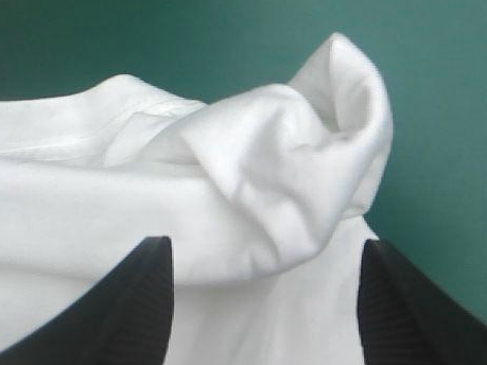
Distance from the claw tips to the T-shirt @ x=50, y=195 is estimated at 0.077 m.
